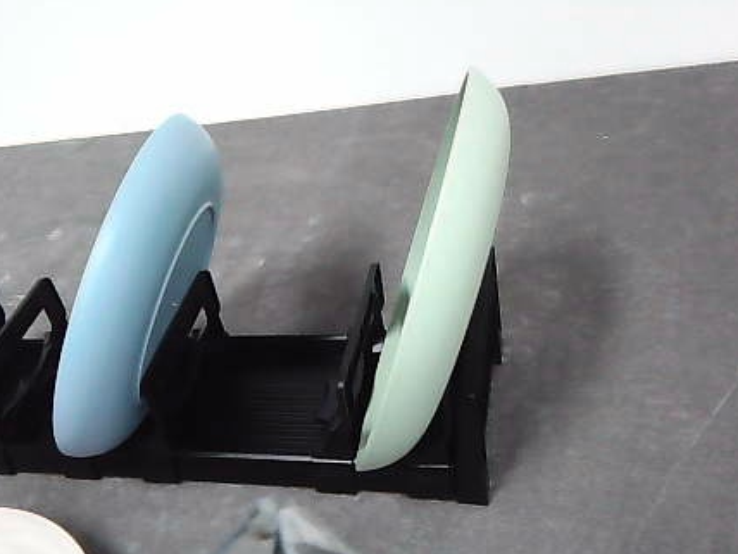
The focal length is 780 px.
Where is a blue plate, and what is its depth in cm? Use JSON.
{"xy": [156, 237], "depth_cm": 35.7}
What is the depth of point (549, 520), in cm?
38.5
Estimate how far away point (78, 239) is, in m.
0.716
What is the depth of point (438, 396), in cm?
33.3
